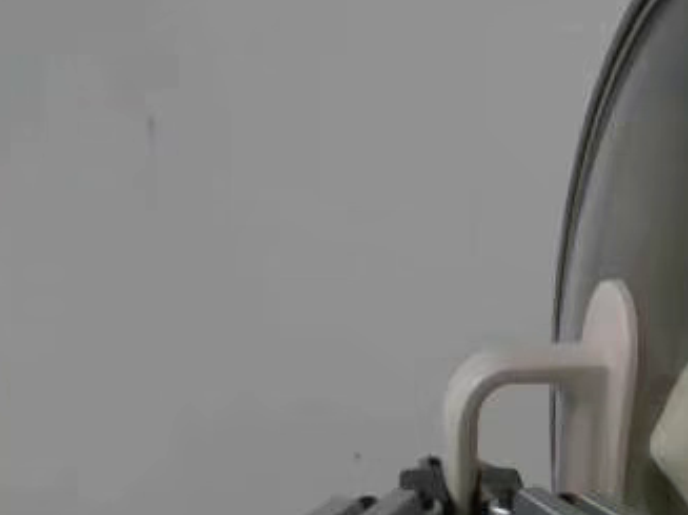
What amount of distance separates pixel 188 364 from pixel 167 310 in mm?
41

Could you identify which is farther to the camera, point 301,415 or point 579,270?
point 301,415

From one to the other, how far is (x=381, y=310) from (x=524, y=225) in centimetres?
11.4

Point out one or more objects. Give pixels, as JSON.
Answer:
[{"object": "glass cover", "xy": [668, 194]}]

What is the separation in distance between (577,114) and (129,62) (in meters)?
0.303

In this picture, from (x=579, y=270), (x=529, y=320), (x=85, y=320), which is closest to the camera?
(x=579, y=270)

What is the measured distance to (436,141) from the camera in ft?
1.560

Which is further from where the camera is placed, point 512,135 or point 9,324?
point 9,324

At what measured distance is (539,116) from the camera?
46.7cm

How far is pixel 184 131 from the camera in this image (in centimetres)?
49.1

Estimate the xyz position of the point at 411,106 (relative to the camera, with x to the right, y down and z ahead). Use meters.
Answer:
(0.047, -0.101, 0.477)

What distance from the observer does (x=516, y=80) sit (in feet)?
1.538

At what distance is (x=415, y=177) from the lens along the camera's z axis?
477 millimetres

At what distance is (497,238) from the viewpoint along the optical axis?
1.547 feet

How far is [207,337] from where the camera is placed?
0.491 metres

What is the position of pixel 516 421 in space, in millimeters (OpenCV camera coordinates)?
(122, 115, 471)

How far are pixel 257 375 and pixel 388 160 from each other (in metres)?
0.173

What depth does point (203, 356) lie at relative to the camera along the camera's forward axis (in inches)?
19.34
